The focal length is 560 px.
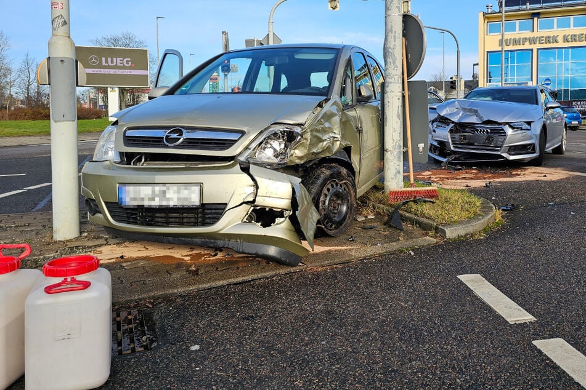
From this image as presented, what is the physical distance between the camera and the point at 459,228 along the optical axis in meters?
4.89

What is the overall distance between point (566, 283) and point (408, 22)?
11.4 ft

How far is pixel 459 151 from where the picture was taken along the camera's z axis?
9.53 m

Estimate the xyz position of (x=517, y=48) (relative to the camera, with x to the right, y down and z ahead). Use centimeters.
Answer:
(2078, -1352, 5147)

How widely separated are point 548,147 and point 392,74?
19.5ft

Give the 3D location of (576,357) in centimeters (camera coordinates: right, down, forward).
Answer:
(130, 75, 255)

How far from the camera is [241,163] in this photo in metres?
3.53

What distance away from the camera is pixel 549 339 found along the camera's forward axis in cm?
276

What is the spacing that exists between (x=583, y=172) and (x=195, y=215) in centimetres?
798

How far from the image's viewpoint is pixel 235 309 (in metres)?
3.21

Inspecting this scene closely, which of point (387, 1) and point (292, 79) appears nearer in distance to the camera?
point (292, 79)

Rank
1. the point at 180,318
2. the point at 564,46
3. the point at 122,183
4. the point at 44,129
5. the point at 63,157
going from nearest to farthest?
the point at 180,318 → the point at 122,183 → the point at 63,157 → the point at 44,129 → the point at 564,46

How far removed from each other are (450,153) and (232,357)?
7.94m

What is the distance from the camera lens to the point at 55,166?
15.0 feet

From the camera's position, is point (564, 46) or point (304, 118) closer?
point (304, 118)

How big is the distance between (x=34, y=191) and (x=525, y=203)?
6409 mm

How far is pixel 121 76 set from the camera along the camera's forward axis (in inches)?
1908

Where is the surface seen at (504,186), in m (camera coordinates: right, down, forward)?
(2.99, -0.13, 7.87)

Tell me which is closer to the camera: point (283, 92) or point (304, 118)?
point (304, 118)

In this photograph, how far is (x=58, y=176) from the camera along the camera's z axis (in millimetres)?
4566

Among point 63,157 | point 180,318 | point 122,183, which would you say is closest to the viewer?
point 180,318

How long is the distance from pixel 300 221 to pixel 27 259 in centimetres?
211

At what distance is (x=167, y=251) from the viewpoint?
4383mm
